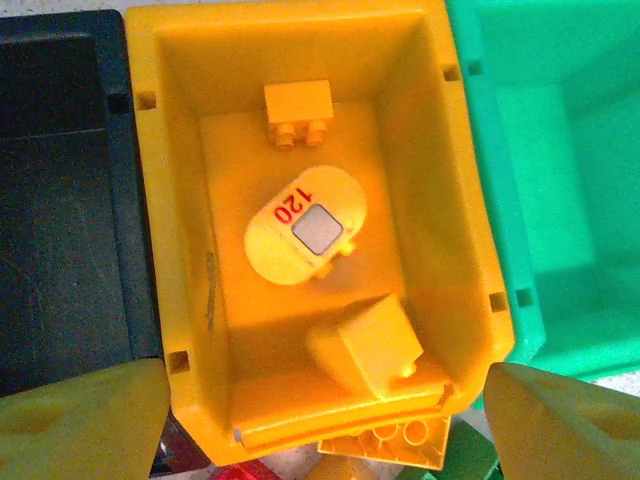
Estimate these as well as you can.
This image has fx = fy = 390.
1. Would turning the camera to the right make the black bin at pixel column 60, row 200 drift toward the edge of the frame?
yes
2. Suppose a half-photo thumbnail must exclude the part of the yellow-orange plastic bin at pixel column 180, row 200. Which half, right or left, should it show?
right
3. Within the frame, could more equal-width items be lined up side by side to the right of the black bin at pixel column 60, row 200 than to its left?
yes
